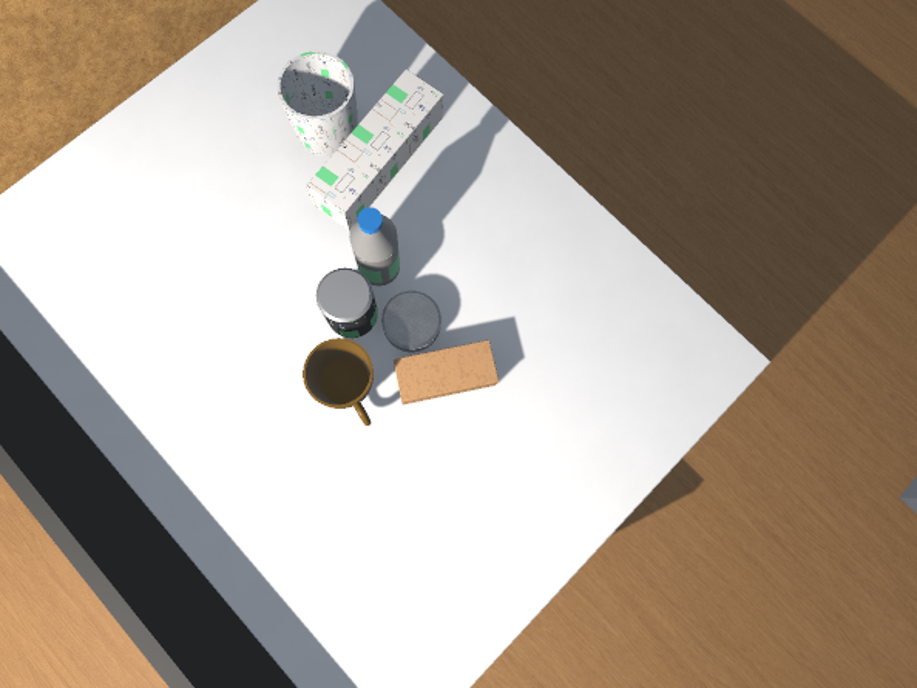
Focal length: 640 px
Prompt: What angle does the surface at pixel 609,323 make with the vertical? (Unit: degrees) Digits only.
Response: 90

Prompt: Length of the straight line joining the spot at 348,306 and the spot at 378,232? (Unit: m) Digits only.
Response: 0.106

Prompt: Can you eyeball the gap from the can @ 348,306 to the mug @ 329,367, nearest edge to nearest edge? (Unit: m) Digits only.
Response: 0.017

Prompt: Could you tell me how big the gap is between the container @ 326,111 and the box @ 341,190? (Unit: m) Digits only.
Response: 0.010

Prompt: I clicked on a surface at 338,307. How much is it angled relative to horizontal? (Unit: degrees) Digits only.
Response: 0

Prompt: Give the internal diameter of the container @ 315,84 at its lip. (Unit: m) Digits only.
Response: 0.098

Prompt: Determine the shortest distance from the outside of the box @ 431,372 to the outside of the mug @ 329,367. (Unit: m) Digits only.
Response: 0.030

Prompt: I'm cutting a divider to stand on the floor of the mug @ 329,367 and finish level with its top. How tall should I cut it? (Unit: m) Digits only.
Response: 0.082

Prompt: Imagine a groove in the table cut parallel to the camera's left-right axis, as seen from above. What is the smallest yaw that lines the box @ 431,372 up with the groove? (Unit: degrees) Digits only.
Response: 12

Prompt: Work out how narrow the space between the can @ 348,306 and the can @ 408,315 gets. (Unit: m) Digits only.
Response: 0.009

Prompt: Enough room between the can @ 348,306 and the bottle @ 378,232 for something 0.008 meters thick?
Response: yes

